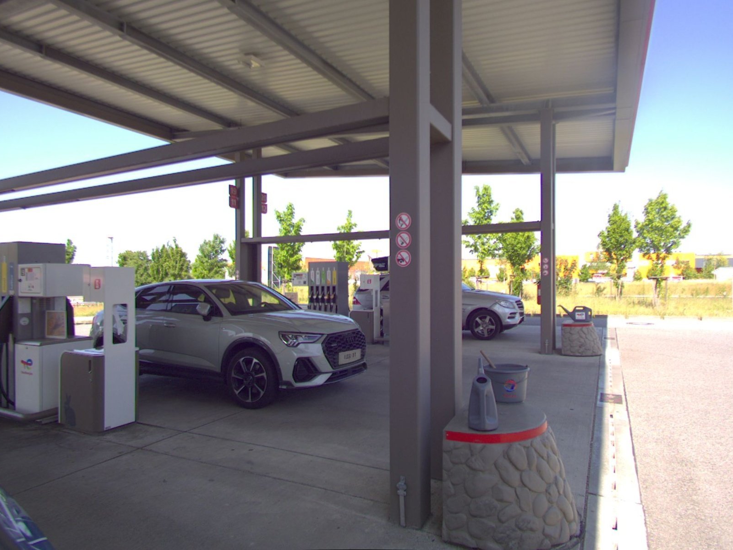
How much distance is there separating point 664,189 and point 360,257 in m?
20.1

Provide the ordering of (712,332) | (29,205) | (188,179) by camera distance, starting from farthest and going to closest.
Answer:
(712,332), (29,205), (188,179)

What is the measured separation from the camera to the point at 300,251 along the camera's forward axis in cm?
3013

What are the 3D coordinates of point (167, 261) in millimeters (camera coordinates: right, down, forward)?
(-18117, -1200, 41558)

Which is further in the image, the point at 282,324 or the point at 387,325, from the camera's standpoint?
the point at 387,325

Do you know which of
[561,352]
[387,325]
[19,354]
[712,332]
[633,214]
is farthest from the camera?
[633,214]

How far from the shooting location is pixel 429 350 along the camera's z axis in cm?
984

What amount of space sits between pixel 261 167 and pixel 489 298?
8.35 meters

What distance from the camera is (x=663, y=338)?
1111 cm

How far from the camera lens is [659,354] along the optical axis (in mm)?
8651

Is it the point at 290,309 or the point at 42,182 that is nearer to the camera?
the point at 42,182

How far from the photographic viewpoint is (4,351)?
205 inches

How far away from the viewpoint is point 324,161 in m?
3.94

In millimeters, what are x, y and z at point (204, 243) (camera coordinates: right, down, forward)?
(-14356, -2745, 40308)

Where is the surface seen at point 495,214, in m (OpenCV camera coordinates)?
(6.81, -3.08, 24.14)

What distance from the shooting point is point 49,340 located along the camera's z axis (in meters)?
5.28

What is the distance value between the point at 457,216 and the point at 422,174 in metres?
22.6

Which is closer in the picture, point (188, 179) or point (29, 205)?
point (188, 179)

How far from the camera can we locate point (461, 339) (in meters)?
11.6

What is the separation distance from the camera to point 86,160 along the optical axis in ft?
13.8

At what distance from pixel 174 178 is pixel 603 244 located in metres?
27.1

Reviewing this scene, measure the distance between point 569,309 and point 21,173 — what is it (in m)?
9.01

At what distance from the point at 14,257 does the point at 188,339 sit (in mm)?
2084
